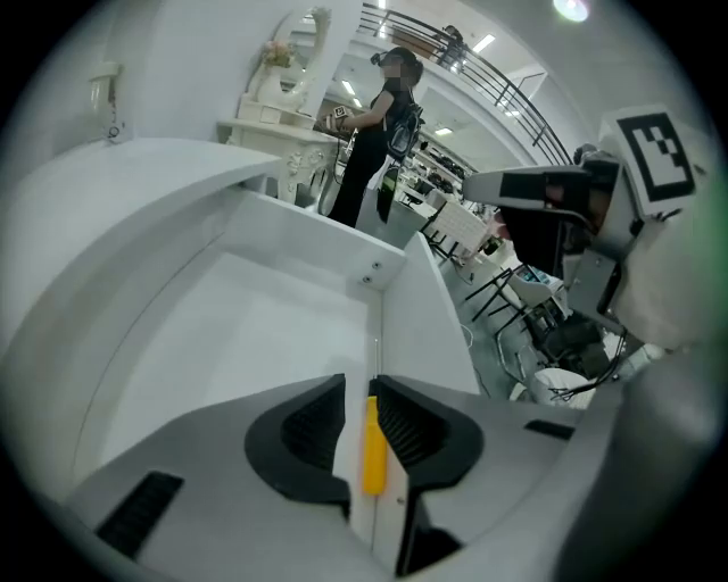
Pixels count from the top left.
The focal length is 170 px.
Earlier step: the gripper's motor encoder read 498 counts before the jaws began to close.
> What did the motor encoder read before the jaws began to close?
498 counts
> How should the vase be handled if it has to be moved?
Gently, keeping it upright
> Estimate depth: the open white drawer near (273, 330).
17.6 cm
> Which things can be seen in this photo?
A drawer, a yellow-handled tool, gripper jaws, a person with a backpack, a vase of flowers, a mirror, chairs and a railing.
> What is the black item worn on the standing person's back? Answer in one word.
Backpack
